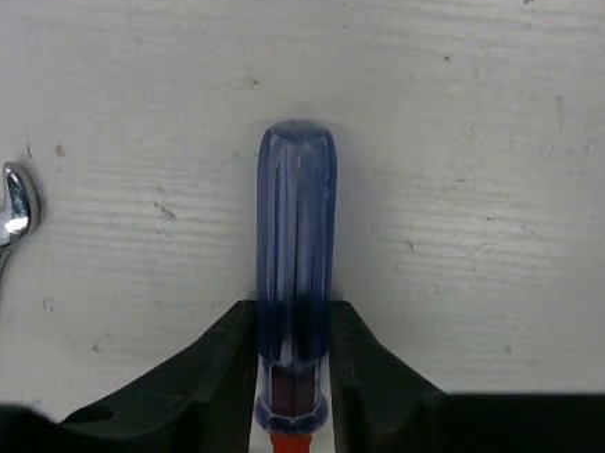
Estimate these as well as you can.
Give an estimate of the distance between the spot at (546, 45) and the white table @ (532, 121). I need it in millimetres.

I get 17 millimetres.

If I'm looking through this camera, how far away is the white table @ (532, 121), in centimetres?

The depth is 12.9 centimetres.

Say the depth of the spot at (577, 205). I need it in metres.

Estimated at 0.136 metres.

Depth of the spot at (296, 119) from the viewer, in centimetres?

It's about 13.2 centimetres away.

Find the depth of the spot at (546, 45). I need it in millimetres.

I'd estimate 124 millimetres.

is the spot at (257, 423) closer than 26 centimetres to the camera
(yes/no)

Yes.

